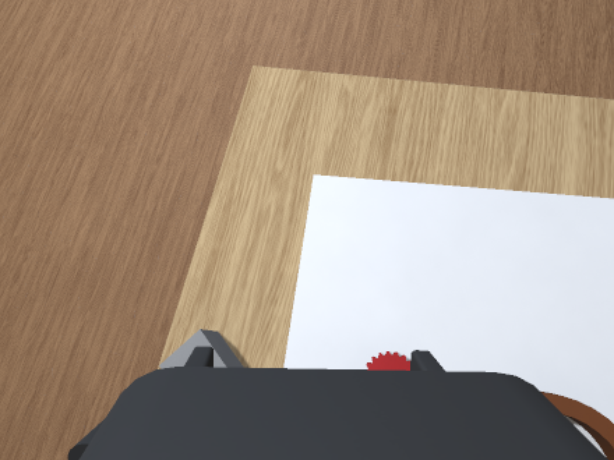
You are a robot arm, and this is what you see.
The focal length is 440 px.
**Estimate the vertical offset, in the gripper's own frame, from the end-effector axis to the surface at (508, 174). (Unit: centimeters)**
3.8 up

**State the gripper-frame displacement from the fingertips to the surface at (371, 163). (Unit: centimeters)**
6.5 right / 4.5 up / 23.9 forward

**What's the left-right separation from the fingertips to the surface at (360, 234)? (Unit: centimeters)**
5.2 right

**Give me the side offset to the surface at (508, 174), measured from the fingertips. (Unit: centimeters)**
16.6 right

